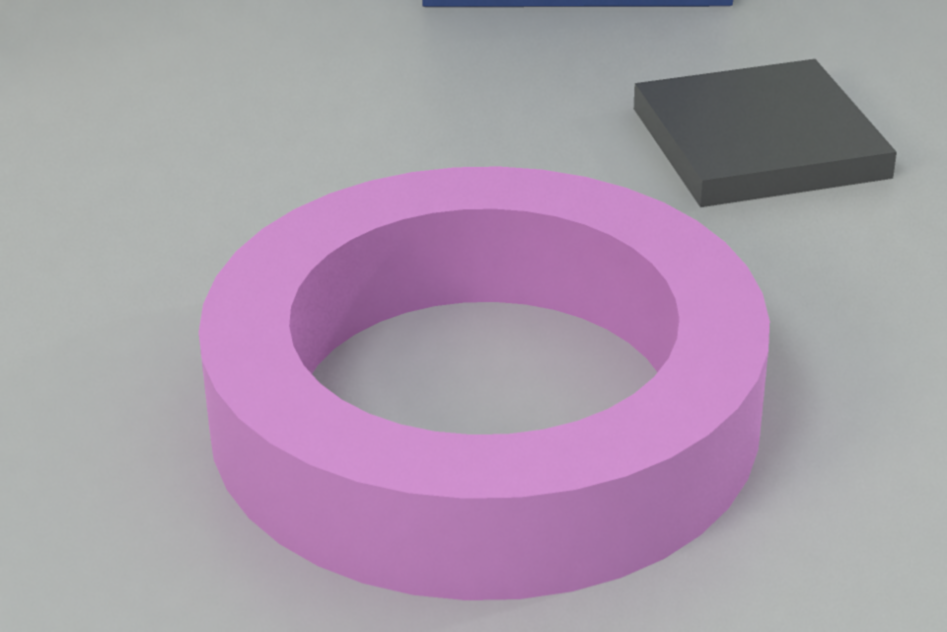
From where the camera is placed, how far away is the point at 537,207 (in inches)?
16.00

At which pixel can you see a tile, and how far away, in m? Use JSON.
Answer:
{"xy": [762, 132], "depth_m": 0.465}

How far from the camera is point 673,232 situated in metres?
0.40

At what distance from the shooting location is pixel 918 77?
0.50 meters

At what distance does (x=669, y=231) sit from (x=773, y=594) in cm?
8.7

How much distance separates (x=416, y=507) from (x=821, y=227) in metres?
0.15

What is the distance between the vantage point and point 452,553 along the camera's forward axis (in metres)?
0.34

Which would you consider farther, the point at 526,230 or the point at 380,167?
the point at 380,167

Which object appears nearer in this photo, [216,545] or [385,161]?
[216,545]

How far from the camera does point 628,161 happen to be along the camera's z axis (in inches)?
18.45

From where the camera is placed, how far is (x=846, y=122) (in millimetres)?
468

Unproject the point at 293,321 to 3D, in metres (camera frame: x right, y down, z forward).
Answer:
(-0.036, 0.001, 0.381)

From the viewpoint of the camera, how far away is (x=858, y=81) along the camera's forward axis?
50.1 centimetres

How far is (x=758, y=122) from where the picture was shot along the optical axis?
46.9cm

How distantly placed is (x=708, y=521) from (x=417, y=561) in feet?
0.19

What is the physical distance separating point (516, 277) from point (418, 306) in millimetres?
22

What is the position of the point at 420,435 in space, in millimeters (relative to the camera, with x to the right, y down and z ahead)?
(-9, 21, 344)

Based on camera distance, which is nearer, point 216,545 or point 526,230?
point 216,545
